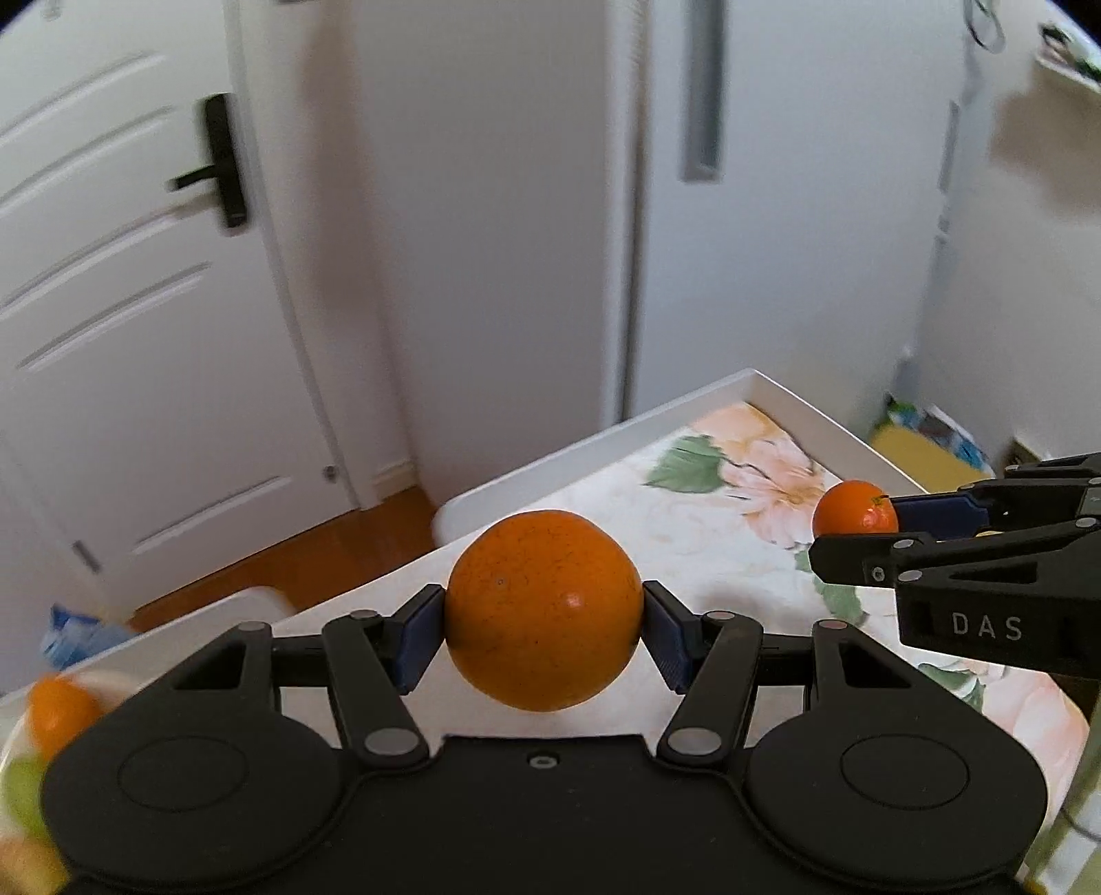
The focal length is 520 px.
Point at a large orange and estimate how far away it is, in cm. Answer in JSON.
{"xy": [544, 597], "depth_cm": 12.3}
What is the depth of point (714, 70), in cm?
28.2
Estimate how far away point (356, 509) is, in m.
1.387
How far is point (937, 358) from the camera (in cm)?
104.4
